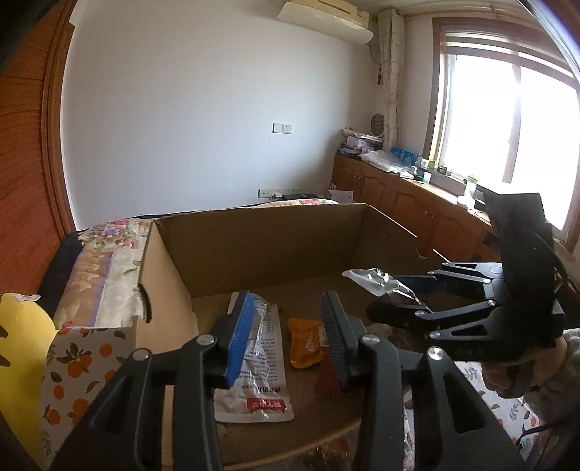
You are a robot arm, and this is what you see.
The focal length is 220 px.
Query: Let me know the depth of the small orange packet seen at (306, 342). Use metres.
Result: 0.231
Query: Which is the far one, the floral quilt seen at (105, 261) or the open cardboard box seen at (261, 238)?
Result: floral quilt
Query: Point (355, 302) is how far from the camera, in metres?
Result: 0.313
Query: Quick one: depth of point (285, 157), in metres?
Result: 1.896
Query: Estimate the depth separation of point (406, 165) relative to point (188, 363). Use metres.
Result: 1.485
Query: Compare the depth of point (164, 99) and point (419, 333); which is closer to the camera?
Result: point (419, 333)
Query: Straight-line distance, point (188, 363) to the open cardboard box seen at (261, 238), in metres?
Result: 0.224
